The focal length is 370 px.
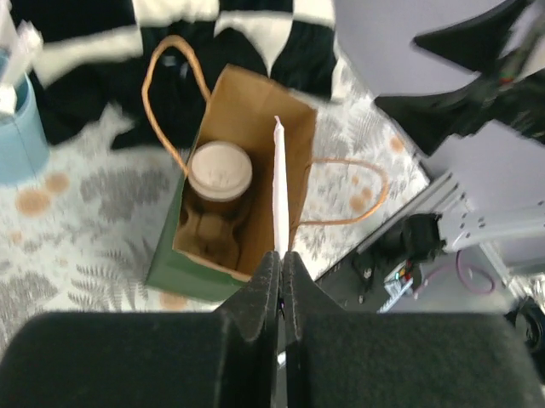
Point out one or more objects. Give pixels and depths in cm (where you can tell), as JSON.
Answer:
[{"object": "white paper-wrapped straw", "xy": [278, 178]}, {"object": "brown pulp carrier", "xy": [210, 231], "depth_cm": 56.2}, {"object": "off-white lid", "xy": [220, 170], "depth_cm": 51.2}]

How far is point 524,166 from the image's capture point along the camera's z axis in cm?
77.0

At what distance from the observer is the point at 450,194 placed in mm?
890

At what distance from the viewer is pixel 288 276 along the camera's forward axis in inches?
4.40

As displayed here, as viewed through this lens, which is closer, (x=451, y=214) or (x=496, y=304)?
(x=451, y=214)

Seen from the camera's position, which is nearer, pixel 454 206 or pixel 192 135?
pixel 192 135

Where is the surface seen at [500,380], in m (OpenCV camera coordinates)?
(0.019, 0.015, 0.029)

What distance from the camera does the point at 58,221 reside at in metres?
0.529

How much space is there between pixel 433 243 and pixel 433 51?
33.6 cm

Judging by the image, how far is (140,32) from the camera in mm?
546

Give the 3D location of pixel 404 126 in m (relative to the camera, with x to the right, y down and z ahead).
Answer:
(0.130, -0.076, 0.352)

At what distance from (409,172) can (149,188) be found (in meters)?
0.585

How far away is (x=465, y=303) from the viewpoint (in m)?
0.789

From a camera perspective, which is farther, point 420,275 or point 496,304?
point 496,304

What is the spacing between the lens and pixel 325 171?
0.755 metres

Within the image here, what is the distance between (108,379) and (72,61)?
1.937 ft

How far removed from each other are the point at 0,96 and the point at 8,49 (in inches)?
3.07

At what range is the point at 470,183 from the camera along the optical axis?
88.4 centimetres
